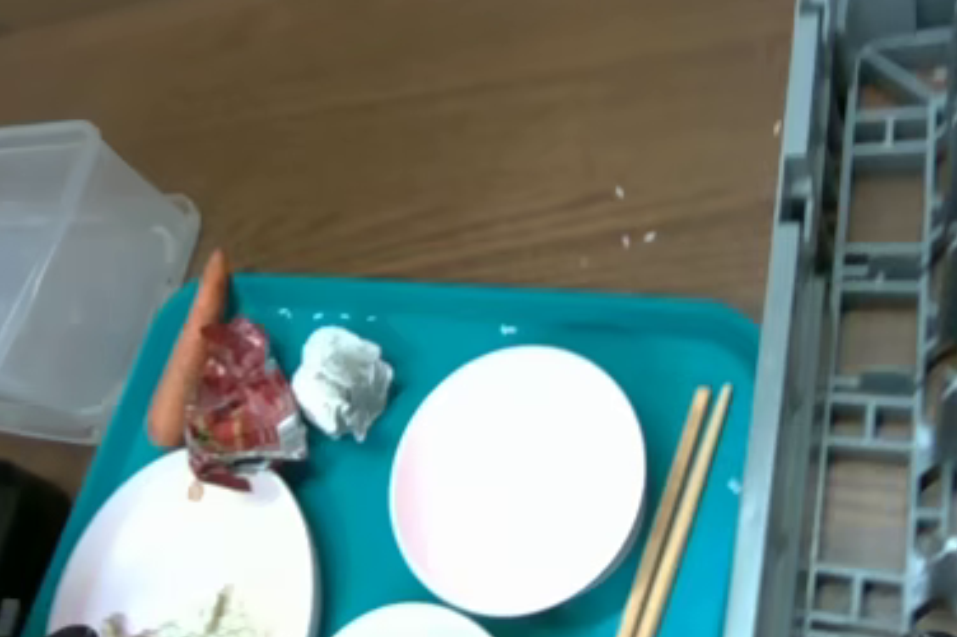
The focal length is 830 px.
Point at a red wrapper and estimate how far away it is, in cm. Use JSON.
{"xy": [245, 426], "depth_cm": 47.0}
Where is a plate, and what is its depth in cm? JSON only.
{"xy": [179, 541], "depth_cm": 48.5}
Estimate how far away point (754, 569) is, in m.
0.254
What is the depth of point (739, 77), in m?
0.452
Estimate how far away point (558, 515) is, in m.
0.347
